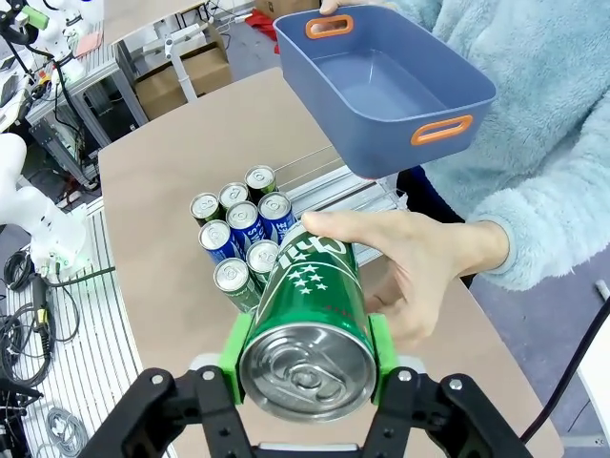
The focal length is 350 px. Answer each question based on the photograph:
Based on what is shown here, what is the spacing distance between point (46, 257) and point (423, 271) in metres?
0.97

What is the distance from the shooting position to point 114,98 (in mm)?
2058

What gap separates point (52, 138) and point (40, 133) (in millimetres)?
90

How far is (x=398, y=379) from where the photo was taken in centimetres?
9.8

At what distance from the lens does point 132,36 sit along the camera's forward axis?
90.04 inches

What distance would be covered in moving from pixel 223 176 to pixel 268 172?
0.21 metres

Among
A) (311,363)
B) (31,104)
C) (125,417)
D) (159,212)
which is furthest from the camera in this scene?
(31,104)

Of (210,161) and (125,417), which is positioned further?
(210,161)

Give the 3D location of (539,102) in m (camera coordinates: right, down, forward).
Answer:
(0.322, -0.184, 0.363)

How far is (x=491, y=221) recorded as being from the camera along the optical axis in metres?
0.27

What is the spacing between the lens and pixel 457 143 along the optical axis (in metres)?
0.36

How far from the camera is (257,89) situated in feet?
2.93

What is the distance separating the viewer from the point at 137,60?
7.146 feet

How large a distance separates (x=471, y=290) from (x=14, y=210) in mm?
1752

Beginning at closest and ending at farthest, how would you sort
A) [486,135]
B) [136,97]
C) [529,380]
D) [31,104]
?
[486,135]
[529,380]
[31,104]
[136,97]

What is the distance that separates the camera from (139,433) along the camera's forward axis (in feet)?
0.26

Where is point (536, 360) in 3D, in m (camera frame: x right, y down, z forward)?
(1.095, 0.577, 1.279)

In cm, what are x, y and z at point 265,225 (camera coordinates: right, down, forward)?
(-6.1, -1.9, 54.0)

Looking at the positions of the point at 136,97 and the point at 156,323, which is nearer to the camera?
the point at 156,323

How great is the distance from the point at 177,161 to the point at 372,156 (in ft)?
1.97

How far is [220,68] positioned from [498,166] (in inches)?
72.07

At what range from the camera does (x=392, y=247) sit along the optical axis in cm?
22.2

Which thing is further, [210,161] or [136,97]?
[136,97]
